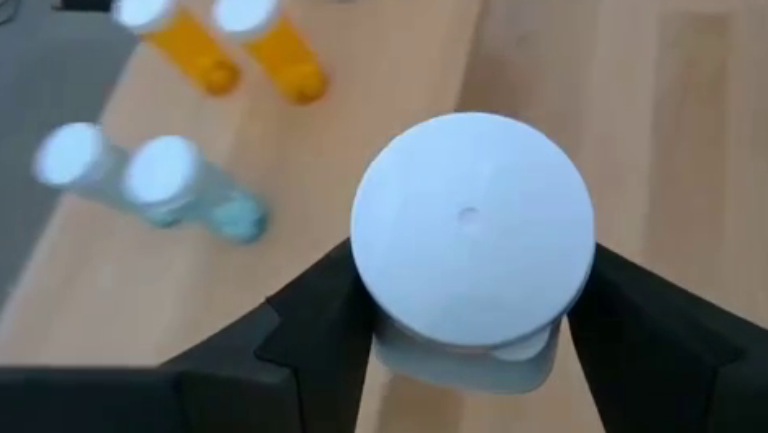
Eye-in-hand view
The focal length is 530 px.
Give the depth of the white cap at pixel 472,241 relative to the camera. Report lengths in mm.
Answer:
80 mm
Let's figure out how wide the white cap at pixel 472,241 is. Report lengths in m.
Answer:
0.038 m
